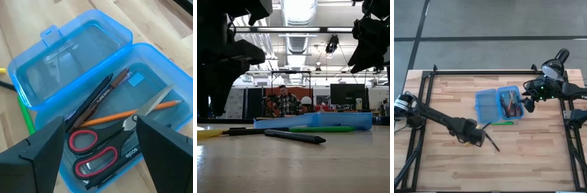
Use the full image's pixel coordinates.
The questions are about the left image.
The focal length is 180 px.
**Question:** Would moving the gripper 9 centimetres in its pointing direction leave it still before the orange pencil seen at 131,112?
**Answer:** Yes

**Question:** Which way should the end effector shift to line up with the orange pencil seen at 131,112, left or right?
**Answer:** Right

